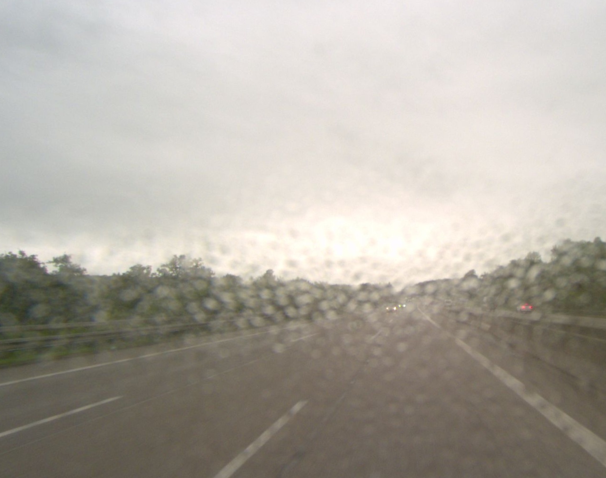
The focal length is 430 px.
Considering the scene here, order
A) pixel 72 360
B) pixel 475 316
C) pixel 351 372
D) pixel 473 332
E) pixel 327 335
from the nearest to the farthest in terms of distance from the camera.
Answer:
1. pixel 351 372
2. pixel 72 360
3. pixel 473 332
4. pixel 327 335
5. pixel 475 316

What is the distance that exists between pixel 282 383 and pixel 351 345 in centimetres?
826

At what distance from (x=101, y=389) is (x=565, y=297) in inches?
2773

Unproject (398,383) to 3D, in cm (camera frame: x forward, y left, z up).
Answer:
(838, -196, -295)

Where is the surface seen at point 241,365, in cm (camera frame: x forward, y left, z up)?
(1303, 172, -374)

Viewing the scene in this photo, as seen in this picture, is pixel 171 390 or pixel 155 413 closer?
pixel 155 413

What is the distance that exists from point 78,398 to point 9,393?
2171mm

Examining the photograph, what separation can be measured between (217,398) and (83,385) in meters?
4.38

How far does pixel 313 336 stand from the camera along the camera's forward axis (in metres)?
23.5

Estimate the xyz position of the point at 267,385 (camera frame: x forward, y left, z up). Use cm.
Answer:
(925, 70, -312)

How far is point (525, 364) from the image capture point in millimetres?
9215

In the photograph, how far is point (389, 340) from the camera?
18.1 meters

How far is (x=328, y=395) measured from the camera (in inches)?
307

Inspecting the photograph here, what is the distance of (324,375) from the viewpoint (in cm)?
1018

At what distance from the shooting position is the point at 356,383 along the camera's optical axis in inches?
346

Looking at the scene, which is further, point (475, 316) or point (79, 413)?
point (475, 316)

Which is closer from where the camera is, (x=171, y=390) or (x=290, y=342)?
(x=171, y=390)

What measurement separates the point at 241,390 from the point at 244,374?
2142 mm

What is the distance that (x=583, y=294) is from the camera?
61524 millimetres

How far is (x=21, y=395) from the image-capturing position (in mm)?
10313

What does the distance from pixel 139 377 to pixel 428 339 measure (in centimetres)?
1093

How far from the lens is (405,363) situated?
10.8 meters

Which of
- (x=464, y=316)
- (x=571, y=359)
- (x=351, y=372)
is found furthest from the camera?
(x=464, y=316)
